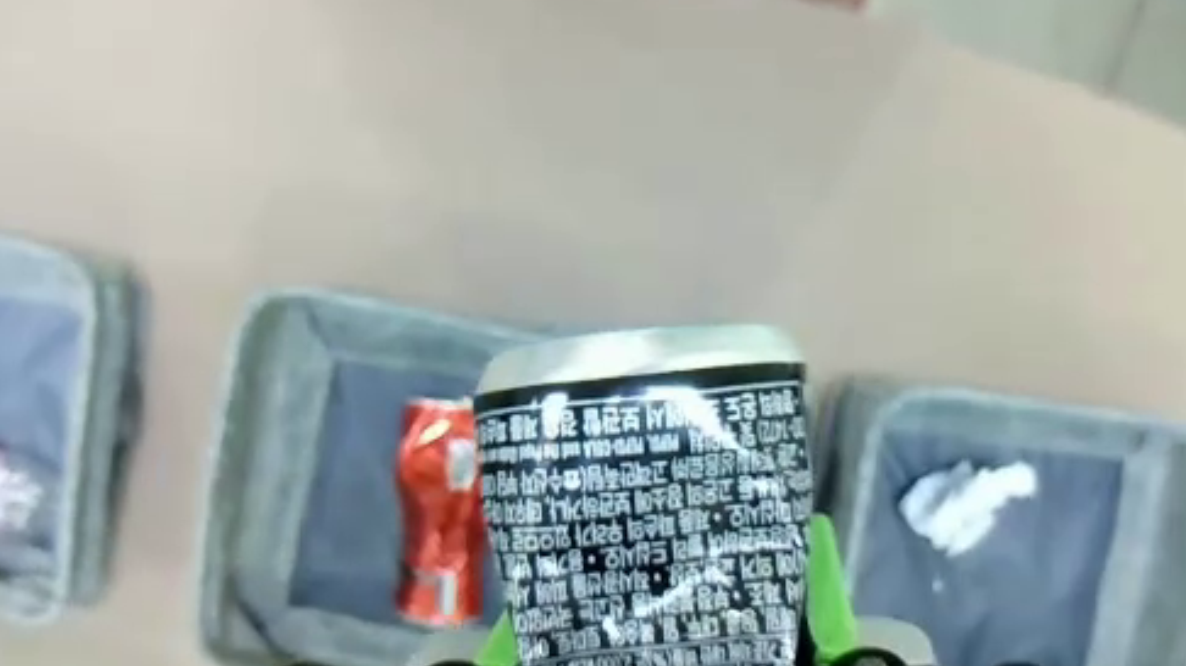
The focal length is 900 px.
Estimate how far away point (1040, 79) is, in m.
0.580
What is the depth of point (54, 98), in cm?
50.7
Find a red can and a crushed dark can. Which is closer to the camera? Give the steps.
Red can: at (438, 457), depth ≈ 48.1 cm
Crushed dark can: at (645, 454), depth ≈ 10.5 cm
Compare the depths: 10.5 < 48.1
Closer to the camera: crushed dark can
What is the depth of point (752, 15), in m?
0.558
